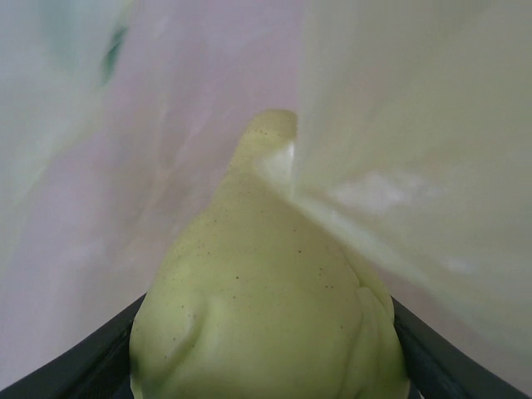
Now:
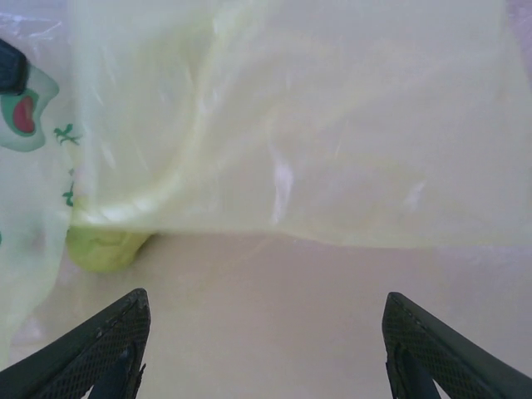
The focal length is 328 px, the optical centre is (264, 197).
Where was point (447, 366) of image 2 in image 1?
on the gripper
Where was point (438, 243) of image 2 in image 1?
out of view
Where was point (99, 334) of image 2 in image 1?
on the gripper
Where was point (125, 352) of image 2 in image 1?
on the gripper
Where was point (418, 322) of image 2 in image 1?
on the gripper
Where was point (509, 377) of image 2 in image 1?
on the gripper
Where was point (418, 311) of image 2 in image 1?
on the gripper
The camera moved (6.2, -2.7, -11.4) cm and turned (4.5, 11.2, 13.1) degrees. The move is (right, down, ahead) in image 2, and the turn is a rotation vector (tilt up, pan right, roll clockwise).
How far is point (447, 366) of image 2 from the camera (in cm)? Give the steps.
In image 1: it moves with the camera, so can't triangulate
Estimated depth ≈ 6.5 cm
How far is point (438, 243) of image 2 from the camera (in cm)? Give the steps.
In image 1: out of view, so can't triangulate
Estimated depth ≈ 22.4 cm
